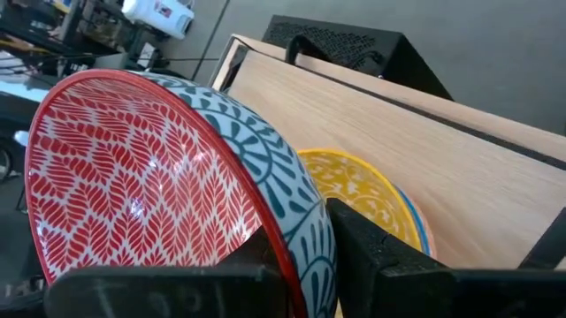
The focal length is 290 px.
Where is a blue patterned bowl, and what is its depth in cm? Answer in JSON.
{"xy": [297, 225], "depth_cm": 6.8}
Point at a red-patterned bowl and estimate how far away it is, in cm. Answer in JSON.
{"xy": [162, 169], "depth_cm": 13.9}
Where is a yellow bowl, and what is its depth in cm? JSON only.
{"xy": [327, 164], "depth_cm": 21.2}
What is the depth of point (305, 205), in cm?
7.3
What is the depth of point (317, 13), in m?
1.83
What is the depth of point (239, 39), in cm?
73.3
